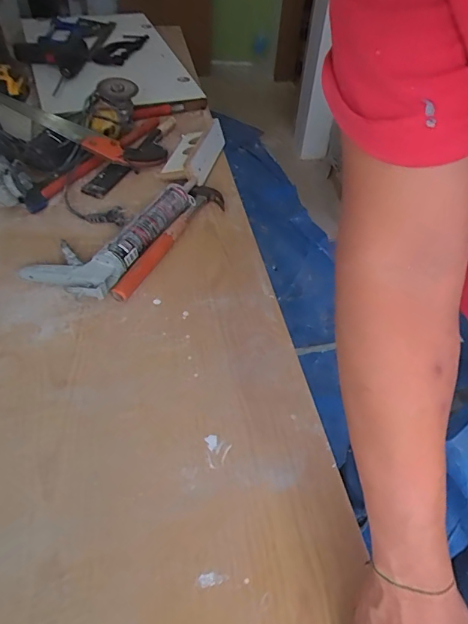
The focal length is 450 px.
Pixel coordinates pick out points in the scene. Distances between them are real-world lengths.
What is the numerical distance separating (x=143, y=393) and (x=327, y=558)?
292mm

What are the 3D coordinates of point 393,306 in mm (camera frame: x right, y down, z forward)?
(101, -4, 286)

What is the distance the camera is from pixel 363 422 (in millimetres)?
321

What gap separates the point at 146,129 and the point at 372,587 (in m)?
0.987

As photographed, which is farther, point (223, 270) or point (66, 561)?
point (223, 270)

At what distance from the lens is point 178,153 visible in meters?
0.961

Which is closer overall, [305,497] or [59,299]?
[305,497]

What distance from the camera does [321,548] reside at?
1.595 ft

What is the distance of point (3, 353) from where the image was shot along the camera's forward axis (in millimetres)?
619

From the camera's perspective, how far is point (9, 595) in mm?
436

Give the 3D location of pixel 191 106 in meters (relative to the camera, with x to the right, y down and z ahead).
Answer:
(-0.106, -0.515, 1.132)

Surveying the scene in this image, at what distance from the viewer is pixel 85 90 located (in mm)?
1233

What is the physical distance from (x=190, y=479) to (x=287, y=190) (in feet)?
5.689

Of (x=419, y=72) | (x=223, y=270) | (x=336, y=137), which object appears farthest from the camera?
(x=336, y=137)

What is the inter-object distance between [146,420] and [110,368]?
3.84 inches

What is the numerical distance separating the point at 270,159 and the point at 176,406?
1.840 m

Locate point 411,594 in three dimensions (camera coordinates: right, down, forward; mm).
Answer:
(137, 217, 347)

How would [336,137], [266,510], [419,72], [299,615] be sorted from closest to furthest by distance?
[419,72]
[299,615]
[266,510]
[336,137]

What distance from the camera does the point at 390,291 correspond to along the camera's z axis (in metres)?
0.283

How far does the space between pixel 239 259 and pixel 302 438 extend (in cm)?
34.4

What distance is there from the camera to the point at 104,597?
1.454 feet

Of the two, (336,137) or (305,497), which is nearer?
(305,497)

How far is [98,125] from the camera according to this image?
955 millimetres
